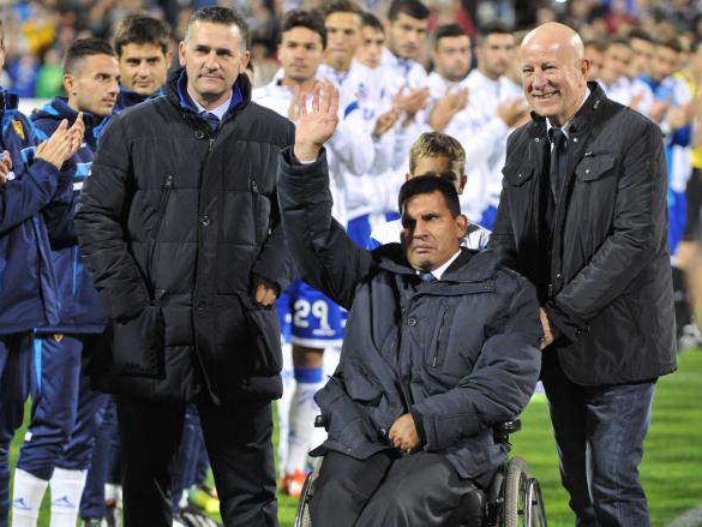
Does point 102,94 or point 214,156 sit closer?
point 214,156

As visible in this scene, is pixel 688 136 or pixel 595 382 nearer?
pixel 595 382

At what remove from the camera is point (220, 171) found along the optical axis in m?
10.6

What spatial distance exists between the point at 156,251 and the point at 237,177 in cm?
41

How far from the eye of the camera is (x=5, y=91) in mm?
11643

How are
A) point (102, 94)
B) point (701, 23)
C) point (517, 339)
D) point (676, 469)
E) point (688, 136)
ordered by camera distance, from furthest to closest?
1. point (701, 23)
2. point (688, 136)
3. point (676, 469)
4. point (102, 94)
5. point (517, 339)

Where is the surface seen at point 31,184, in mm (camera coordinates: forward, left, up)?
(11432, 1270, 315)

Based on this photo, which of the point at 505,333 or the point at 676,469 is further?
the point at 676,469

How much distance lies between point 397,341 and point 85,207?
135 cm

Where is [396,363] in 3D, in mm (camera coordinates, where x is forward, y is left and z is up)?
(10031, -159, -348)

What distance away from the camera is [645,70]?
33495 millimetres

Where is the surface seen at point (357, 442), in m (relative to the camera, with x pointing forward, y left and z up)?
(9.75, -0.02, -0.61)

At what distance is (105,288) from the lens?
10.5 m

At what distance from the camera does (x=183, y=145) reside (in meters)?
10.6

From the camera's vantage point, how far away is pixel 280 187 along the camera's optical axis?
32.2 ft

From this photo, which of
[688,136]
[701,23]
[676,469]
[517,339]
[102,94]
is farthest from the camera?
[701,23]

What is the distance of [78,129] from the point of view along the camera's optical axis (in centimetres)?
1189

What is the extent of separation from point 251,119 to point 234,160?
265mm

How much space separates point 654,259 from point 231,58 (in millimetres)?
1768

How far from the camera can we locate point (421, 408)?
9.66 meters

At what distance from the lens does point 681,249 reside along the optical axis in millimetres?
27277

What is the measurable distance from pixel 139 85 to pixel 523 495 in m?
4.68

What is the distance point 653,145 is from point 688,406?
39.5 ft
